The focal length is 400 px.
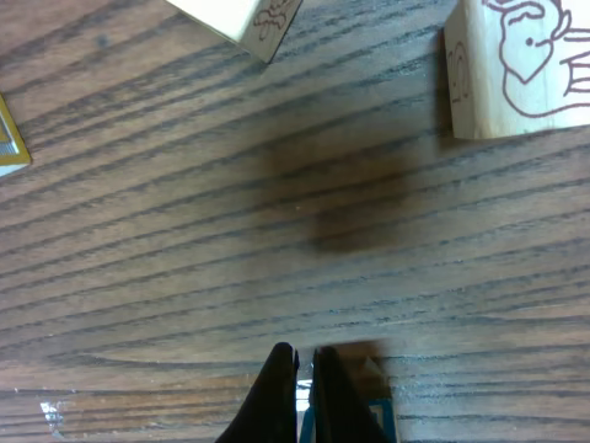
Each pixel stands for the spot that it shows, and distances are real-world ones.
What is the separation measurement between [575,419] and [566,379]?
0.015 meters

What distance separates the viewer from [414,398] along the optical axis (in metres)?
0.130

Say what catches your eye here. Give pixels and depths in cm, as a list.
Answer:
- elephant cube (537, 62): 7.7 cm

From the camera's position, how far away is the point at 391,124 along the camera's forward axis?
11.3 cm

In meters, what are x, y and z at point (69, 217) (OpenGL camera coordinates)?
(-0.076, 0.001, -0.138)

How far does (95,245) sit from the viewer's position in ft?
0.454

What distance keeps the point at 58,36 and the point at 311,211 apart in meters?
0.094

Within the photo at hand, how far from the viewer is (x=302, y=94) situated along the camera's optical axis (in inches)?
4.55

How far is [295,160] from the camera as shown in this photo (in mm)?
120

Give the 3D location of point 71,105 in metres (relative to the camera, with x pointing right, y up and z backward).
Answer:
(-0.070, 0.037, -0.129)

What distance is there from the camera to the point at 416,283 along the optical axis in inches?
4.80

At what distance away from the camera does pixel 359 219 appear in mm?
121

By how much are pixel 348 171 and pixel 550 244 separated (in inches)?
2.47

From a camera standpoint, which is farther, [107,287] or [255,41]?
[107,287]

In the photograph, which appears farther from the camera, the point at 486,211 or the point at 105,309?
the point at 105,309

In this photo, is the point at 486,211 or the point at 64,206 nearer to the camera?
the point at 486,211

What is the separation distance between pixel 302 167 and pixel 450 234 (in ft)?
0.159

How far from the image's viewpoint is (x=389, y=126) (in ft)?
0.372
